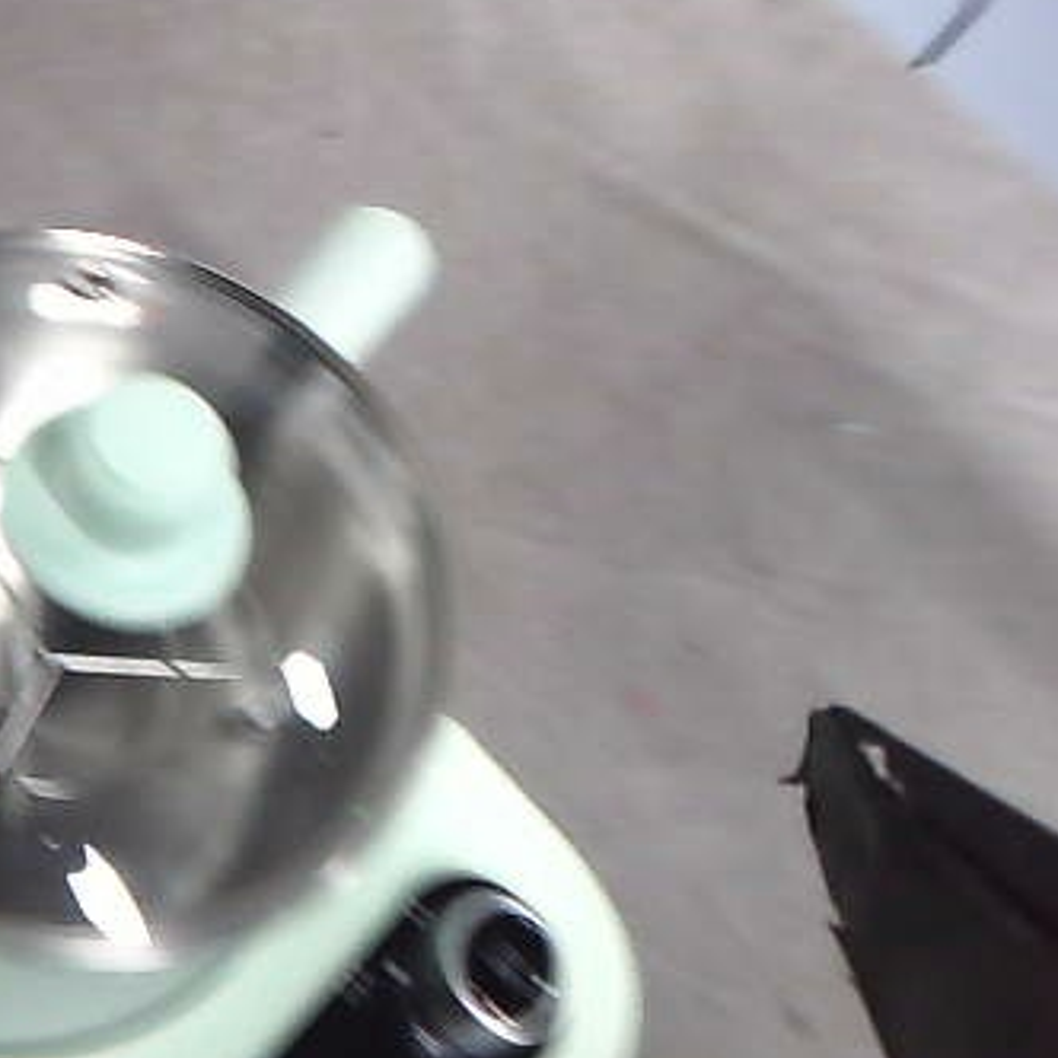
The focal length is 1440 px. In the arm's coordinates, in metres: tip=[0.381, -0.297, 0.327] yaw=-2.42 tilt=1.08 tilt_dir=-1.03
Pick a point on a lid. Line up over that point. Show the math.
Lid: pixel (46, 508)
Where the gripper would land: below the picture
Error right in the picture ≈ -0.021 m
Error up in the picture ≈ 0.104 m
Picture right, in the arm's axes = (cos(yaw), sin(yaw)) = (cos(-2.42), sin(-2.42)) = (-0.751, -0.661)
Picture up, in the arm's axes = (-sin(yaw), cos(yaw)) = (0.661, -0.751)
Move = error right * picture right + error up * picture up = -0.021 * (-0.751, -0.661) + 0.104 * (0.661, -0.751) = (0.085, -0.064) m
Target = tip + move = (0.381, -0.297) + (0.085, -0.064) = (0.466, -0.361) m
Distance to move = sqrt(0.085^2 + (-0.064)^2) = 0.106 m
Already lined up (within 0.02 m)? 0.106 >= 0.02, so no
